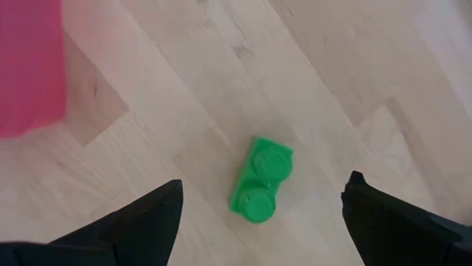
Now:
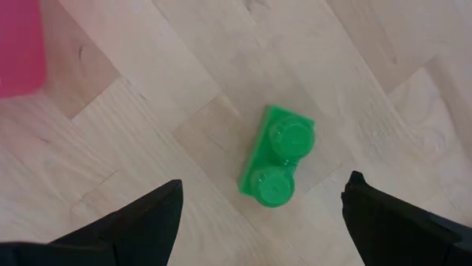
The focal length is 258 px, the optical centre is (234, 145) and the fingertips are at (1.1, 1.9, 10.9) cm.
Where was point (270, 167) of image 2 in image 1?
[255, 189]
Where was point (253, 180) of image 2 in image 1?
[240, 200]
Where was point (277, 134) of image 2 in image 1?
[261, 161]
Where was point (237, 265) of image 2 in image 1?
out of view
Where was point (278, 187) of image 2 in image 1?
[262, 206]
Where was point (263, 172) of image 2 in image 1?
[249, 193]
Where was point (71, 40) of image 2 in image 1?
[88, 80]
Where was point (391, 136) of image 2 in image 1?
[359, 162]
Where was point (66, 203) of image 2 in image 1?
[76, 218]
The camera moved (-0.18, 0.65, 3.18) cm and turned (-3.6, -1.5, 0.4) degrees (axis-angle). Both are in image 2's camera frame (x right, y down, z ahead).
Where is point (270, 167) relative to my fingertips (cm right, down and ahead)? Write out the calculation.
In image 1: (255, 189)
Lens distortion: small
With the camera's turn undone = (255, 189) rotated by (3.6, 1.5, -0.4) degrees = (262, 172)
Shift in x = 262 − 270 = -8 px, too small to triangulate
Estimated depth ≈ 16.0 cm
Right of the camera = (x − centre x) × depth ÷ focal length = (270 − 234) × 16.0 ÷ 258 = 2.2 cm
Down from the camera = (y − centre y) × depth ÷ focal length = (167 − 145) × 16.0 ÷ 258 = 1.4 cm
From the fingertips = (right, down, depth) − fingertips = (2.2, 1.4, 16.0) − (1.1, 1.9, 10.9) = (1.1, -0.5, 5.1) cm
Between the fingers? no
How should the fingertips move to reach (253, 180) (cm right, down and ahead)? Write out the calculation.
In image 1: (240, 200)
Lens distortion: small
With the camera's turn undone = (240, 200) rotated by (3.6, 1.5, -0.4) degrees = (247, 183)
Shift in x = 247 − 253 = -6 px, too small to triangulate
Estimated depth ≈ 16.5 cm
Right of the camera = (x − centre x) × depth ÷ focal length = (253 − 234) × 16.5 ÷ 258 = 1.2 cm
Down from the camera = (y − centre y) × depth ÷ focal length = (180 − 145) × 16.5 ÷ 258 = 2.2 cm
From the fingertips = (right, down, depth) − fingertips = (1.2, 2.2, 16.5) − (1.1, 1.9, 10.9) = (0.1, 0.3, 5.6) cm
Between the fingers? no
